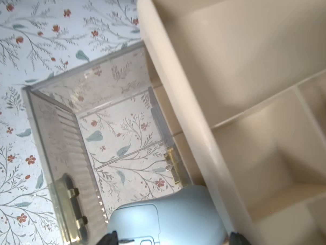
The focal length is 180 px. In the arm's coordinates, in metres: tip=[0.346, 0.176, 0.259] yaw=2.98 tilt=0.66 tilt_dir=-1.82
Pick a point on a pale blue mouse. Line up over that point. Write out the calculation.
Pale blue mouse: at (176, 214)
Going straight down, the gripper lands at: (172, 223)
Gap right in the picture: about 0.003 m
Gap up in the picture: about 0.006 m
Picture right, in the arm's axes = (cos(yaw), sin(yaw)) = (cos(2.98), sin(2.98)) = (-0.987, 0.161)
Picture up, in the arm's axes = (-sin(yaw), cos(yaw)) = (-0.161, -0.987)
Move = gap right * picture right + gap up * picture up = 0.003 * (-0.987, 0.161) + 0.006 * (-0.161, -0.987) = (-0.004, -0.005) m
New position = tip + move = (0.346, 0.176) + (-0.004, -0.005) = (0.342, 0.171) m
Distance to move = sqrt((-0.004)^2 + (-0.005)^2) = 0.006 m
Lined up to begin with (within 0.02 m)? 0.006 < 0.02, so yes
